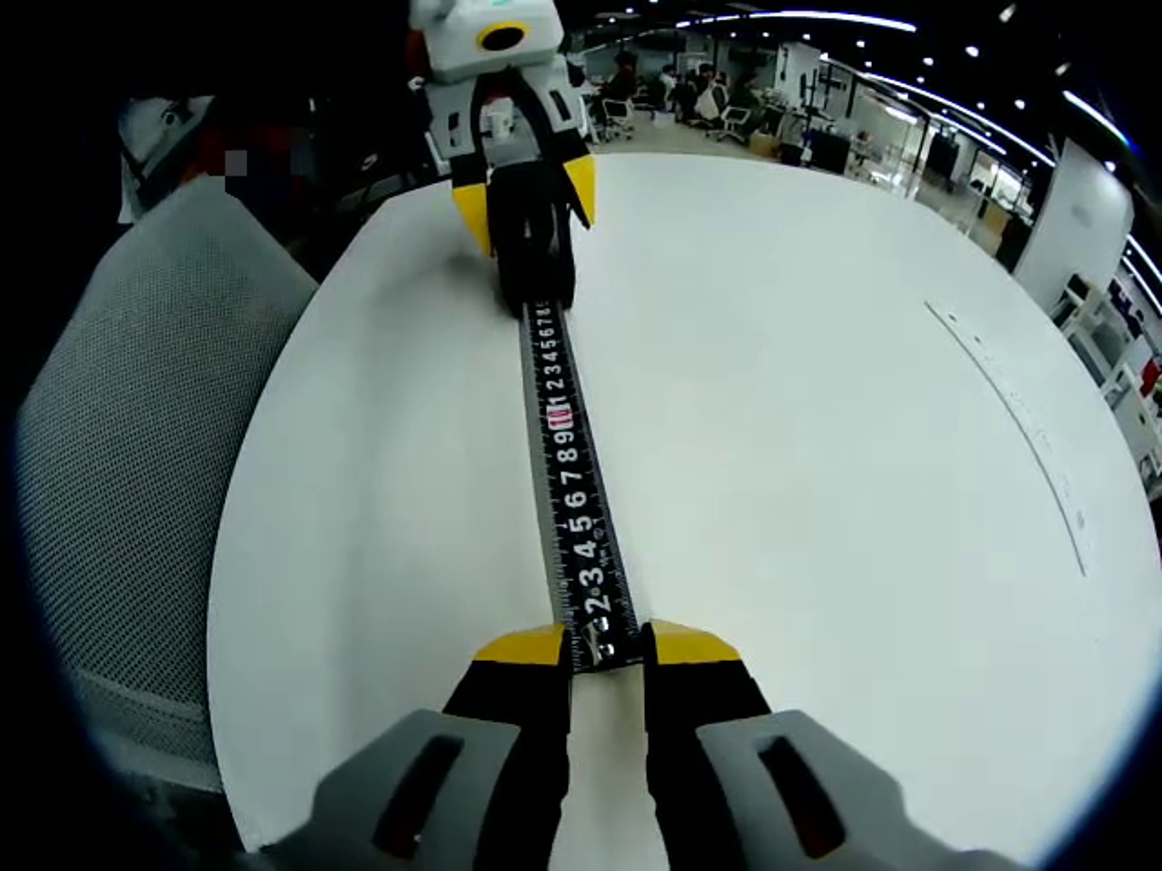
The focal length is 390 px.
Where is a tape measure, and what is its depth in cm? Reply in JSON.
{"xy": [583, 557], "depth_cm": 12.7}
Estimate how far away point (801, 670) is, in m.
0.11
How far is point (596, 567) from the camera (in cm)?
12.5
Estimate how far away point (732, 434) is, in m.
0.17
